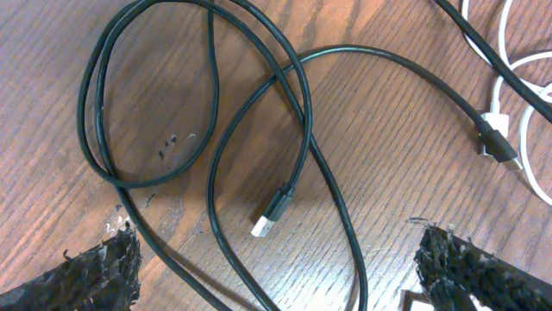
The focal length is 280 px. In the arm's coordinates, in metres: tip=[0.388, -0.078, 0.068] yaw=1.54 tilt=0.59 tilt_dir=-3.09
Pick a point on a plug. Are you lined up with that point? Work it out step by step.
Plug: at (282, 198)
Where the gripper would land: (280, 232)
Error right in the picture ≈ 0.001 m
Error up in the picture ≈ 0.020 m
Picture right, in the arm's axes = (cos(yaw), sin(yaw)) = (cos(1.54), sin(1.54)) = (0.031, 1.000)
Picture up, in the arm's axes = (-sin(yaw), cos(yaw)) = (-1.000, 0.031)
Move = error right × picture right + error up × picture up = 0.001 × (0.031, 1.000) + 0.020 × (-1.000, 0.031) = (-0.020, 0.002) m
Target = tip + move = (0.388, -0.078) + (-0.020, 0.002) = (0.368, -0.076) m
Distance to move = √((-0.020)² + 0.002²) = 0.02010 m
Lined up (within 0.02 m)? 0.02010 ≥ 0.02, so no
